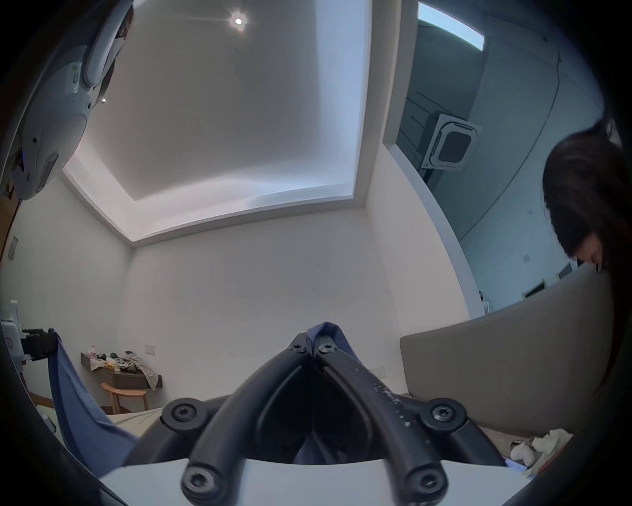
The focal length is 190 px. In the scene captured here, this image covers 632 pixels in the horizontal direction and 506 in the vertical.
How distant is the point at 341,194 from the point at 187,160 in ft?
5.484

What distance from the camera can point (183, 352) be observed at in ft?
4.304

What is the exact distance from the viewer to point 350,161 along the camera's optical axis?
1809 millimetres

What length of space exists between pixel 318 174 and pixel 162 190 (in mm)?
1851

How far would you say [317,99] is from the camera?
46.00 inches

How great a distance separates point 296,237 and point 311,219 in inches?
10.73

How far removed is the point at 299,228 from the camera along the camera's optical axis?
190.1 cm

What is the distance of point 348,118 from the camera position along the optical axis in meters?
1.355

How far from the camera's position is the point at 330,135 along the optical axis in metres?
1.498

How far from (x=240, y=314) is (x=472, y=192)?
15.903ft

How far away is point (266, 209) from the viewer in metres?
1.858

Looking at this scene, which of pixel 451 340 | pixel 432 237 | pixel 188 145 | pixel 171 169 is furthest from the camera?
pixel 171 169

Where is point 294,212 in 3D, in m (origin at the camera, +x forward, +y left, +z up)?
(1.943, 0.234, 0.436)

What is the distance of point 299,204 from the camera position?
1.874 meters

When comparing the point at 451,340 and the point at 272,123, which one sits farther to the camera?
the point at 272,123

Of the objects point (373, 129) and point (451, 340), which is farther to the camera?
point (373, 129)

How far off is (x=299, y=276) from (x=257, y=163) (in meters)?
1.183

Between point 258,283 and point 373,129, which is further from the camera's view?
point 258,283

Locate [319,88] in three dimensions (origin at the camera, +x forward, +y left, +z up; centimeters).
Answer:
(108.2, -2.3, 128.4)

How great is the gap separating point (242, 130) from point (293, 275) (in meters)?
1.377

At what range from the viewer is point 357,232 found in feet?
6.101

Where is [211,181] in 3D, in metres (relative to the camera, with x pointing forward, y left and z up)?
(1.718, 1.131, 0.780)

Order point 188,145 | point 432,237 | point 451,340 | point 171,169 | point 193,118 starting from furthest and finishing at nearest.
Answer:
point 171,169 > point 188,145 > point 193,118 > point 432,237 > point 451,340
